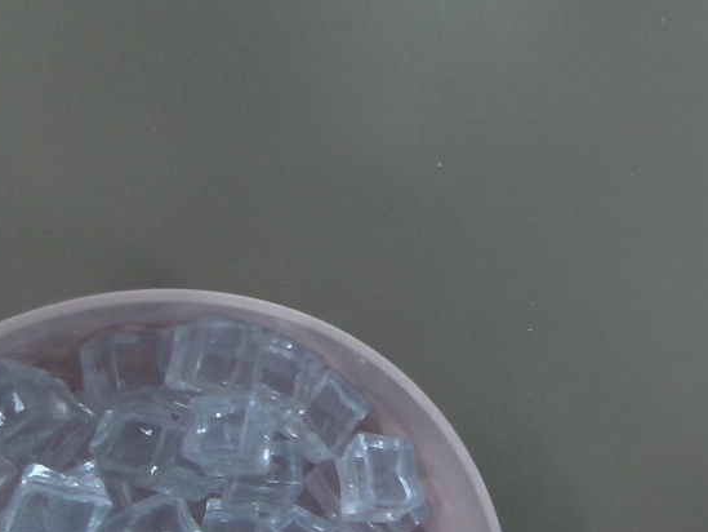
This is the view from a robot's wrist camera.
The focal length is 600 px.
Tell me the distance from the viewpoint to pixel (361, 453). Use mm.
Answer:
196
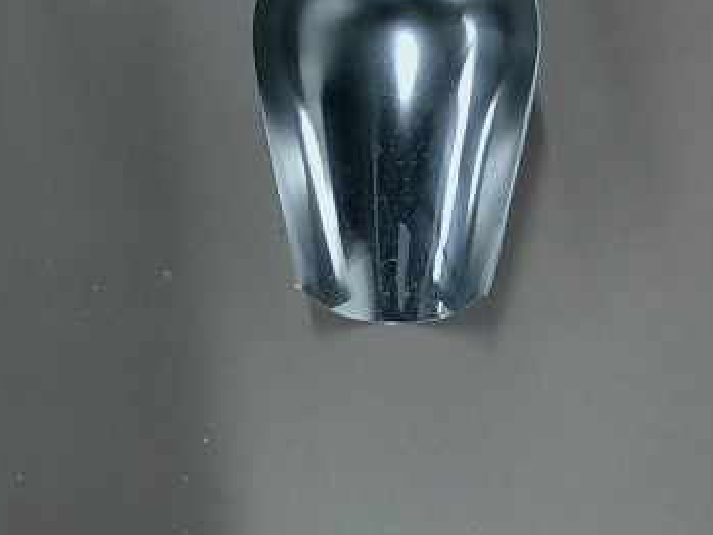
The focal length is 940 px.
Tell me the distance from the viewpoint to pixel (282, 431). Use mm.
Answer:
354
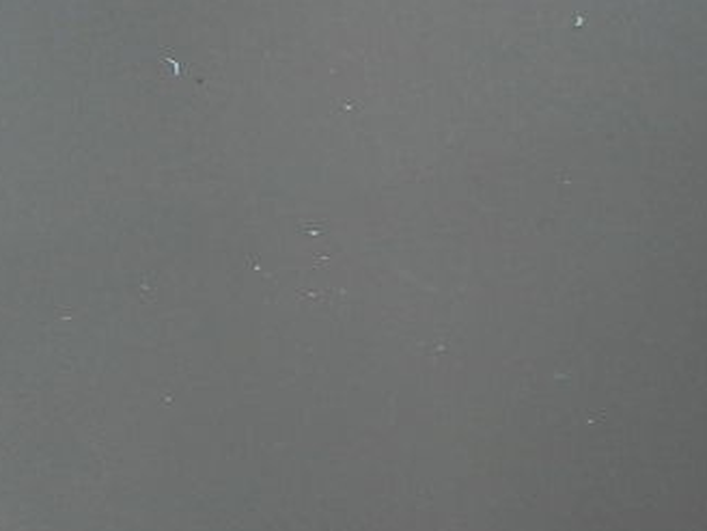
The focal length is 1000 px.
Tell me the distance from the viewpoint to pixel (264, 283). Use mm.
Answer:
374
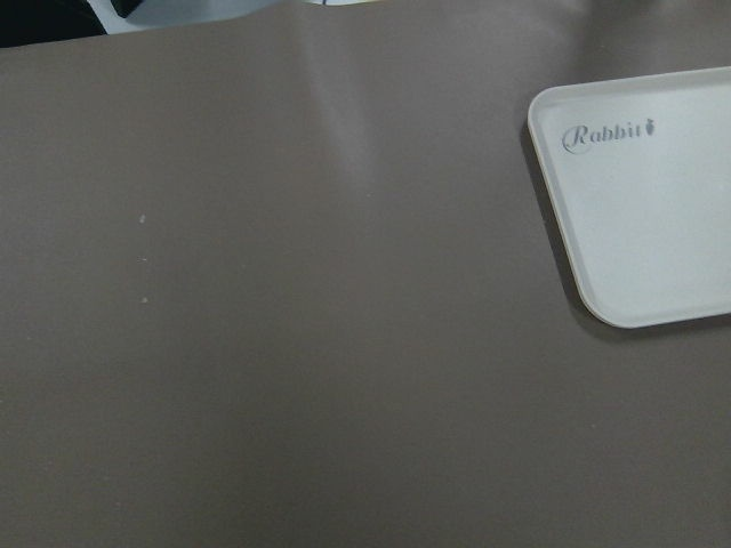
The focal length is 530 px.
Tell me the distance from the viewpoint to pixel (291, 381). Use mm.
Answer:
408
